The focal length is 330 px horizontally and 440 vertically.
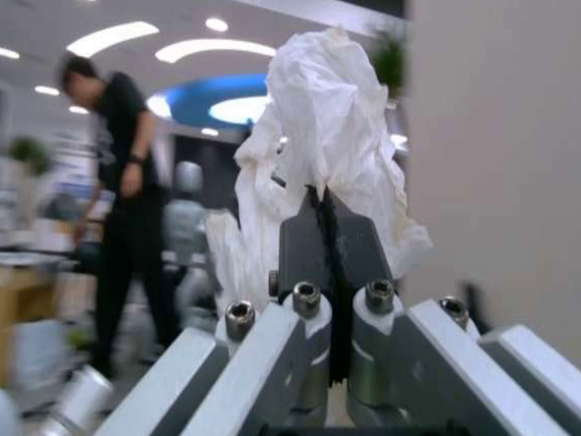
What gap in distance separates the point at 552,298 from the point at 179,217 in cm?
228.4

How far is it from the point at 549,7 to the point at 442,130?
60.2 cm

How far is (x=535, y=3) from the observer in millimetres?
1191

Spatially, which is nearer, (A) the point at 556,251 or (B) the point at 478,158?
(A) the point at 556,251

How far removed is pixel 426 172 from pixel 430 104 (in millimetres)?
274

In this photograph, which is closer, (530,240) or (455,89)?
(530,240)

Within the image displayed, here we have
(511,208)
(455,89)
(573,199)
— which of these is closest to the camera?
(573,199)

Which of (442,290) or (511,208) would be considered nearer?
(511,208)

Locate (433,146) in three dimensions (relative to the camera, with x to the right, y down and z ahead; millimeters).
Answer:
(765, -286, 1769)

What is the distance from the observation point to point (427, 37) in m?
1.779

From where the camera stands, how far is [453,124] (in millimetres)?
1617

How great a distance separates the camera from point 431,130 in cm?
178.4

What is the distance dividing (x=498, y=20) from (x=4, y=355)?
261.7 cm

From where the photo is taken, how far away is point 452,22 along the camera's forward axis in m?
1.596

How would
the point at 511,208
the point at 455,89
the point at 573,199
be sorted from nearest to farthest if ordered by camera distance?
the point at 573,199
the point at 511,208
the point at 455,89

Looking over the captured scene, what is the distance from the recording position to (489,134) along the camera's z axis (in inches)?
55.32

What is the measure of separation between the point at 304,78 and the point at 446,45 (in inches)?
69.98

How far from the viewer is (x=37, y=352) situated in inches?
71.98

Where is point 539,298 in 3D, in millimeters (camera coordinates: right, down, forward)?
(896, 219, 1196)

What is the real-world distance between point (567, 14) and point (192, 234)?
2.357 m

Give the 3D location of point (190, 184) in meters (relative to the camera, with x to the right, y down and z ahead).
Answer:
(-0.790, -0.202, 2.646)

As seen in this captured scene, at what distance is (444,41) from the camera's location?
64.92 inches

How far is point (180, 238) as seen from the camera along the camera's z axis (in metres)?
2.594
